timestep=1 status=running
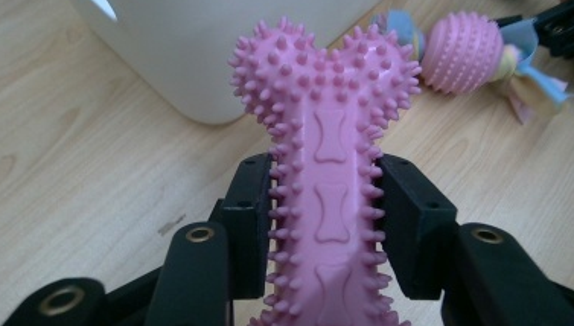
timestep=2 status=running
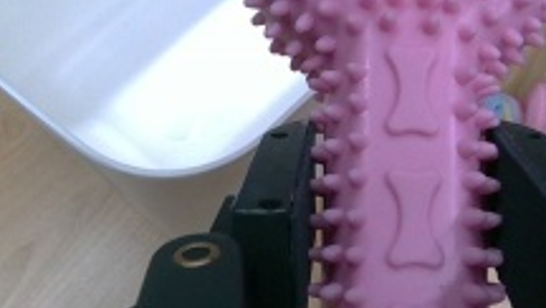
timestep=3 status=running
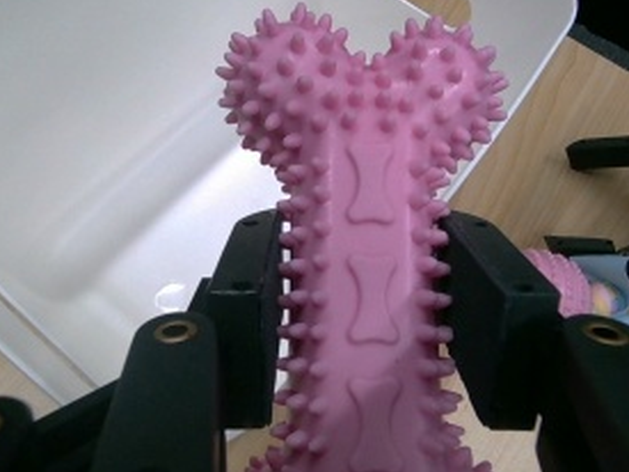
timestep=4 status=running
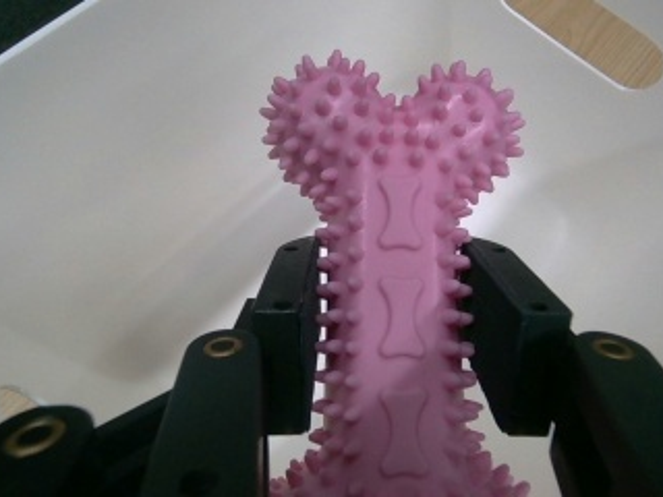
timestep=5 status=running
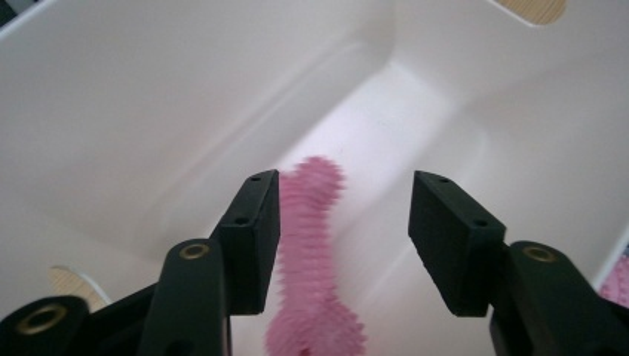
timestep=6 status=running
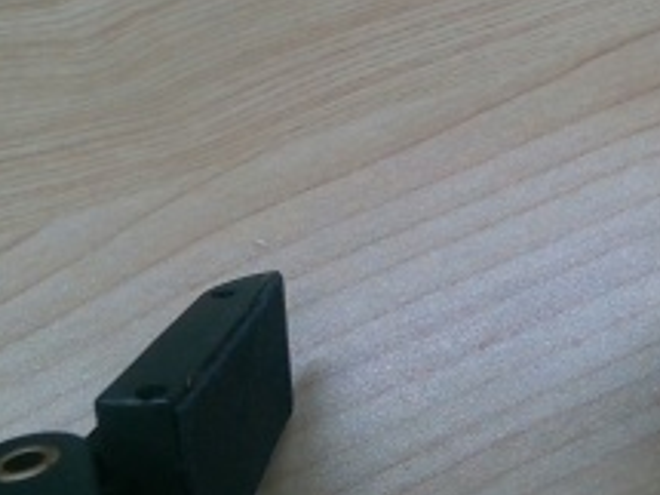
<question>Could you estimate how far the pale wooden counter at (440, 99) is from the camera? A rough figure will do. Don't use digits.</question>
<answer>Fourteen centimetres.</answer>
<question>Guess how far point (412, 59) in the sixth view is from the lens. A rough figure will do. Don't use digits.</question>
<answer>Fourteen centimetres.</answer>
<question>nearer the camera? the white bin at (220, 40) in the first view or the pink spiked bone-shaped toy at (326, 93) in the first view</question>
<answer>The pink spiked bone-shaped toy.</answer>
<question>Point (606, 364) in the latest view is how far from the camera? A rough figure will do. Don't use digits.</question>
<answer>Ten centimetres.</answer>
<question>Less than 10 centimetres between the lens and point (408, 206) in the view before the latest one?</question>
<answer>No.</answer>
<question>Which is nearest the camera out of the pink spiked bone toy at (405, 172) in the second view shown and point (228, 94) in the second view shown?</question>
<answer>The pink spiked bone toy at (405, 172) in the second view shown.</answer>
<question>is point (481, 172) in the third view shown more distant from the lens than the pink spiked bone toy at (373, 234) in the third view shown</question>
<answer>Yes.</answer>
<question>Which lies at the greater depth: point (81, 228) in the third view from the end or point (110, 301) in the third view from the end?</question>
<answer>Point (110, 301) in the third view from the end.</answer>
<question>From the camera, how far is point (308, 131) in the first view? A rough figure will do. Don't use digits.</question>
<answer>Nine centimetres.</answer>
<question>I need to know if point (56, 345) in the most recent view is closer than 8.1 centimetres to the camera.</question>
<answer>No.</answer>
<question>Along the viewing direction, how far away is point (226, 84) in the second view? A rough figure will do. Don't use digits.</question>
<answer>Thirty-two centimetres.</answer>
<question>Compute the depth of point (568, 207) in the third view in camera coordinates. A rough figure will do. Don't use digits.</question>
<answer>Thirty-five centimetres.</answer>
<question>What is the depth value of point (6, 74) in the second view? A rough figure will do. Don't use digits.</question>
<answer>Twenty-nine centimetres.</answer>
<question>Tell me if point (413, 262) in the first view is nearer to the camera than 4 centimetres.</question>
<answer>No.</answer>
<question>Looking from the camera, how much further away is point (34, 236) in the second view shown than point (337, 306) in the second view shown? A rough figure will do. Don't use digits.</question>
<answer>Twenty-two centimetres.</answer>
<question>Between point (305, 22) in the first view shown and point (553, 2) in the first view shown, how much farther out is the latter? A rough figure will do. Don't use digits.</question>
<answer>Eleven centimetres.</answer>
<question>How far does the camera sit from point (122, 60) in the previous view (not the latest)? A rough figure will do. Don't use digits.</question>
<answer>Fourteen centimetres.</answer>
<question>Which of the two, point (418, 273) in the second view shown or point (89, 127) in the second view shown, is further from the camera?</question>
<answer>Point (89, 127) in the second view shown.</answer>
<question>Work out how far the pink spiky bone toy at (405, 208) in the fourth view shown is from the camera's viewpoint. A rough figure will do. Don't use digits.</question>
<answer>Nine centimetres.</answer>
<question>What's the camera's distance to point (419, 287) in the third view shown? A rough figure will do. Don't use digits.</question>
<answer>Nine centimetres.</answer>
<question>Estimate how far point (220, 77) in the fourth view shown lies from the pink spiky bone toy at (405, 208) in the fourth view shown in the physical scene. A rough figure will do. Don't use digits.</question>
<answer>Thirteen centimetres.</answer>
